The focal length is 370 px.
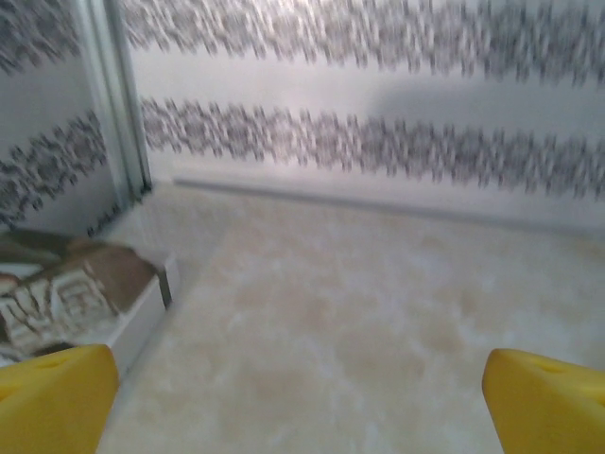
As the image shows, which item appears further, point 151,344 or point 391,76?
point 391,76

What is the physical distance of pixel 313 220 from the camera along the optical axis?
0.466 meters

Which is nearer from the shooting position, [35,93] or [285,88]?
[35,93]

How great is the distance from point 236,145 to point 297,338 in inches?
11.63

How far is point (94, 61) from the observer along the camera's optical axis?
0.439m

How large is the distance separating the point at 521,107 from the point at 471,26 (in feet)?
0.364

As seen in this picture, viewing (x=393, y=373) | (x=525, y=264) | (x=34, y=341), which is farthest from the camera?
(x=525, y=264)

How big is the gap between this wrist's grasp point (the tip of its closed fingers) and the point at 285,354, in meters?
0.218

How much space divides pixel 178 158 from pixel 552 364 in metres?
0.524

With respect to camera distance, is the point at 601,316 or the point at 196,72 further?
the point at 196,72

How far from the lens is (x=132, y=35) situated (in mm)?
450

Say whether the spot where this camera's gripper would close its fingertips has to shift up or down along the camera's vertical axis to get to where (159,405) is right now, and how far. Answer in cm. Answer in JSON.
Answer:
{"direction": "down", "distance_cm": 9.0}

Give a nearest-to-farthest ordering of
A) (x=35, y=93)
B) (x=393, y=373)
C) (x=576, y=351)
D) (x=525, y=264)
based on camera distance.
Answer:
(x=393, y=373) < (x=576, y=351) < (x=35, y=93) < (x=525, y=264)

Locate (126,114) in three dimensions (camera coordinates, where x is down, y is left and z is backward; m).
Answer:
(-0.153, 0.226, -0.490)

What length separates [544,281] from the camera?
15.37 inches

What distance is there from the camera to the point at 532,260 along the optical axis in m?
0.420

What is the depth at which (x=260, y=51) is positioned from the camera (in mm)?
440

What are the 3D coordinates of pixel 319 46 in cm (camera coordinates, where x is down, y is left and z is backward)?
(-21.2, -2.6, -42.8)

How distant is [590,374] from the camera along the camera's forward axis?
0.246 feet

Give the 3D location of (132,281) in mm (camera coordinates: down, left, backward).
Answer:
(42, 134, -304)

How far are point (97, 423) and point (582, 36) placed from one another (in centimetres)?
51.9

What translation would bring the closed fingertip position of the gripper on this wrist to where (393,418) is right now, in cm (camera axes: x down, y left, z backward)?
(9.9, -6.8, -16.7)

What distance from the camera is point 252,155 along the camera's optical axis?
514 mm

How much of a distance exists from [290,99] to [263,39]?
0.075 m

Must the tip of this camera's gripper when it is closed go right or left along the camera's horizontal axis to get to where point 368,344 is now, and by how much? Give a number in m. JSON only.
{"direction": "right", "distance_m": 0.060}

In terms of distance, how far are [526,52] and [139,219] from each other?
478 millimetres

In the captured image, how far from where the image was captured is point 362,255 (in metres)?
0.413
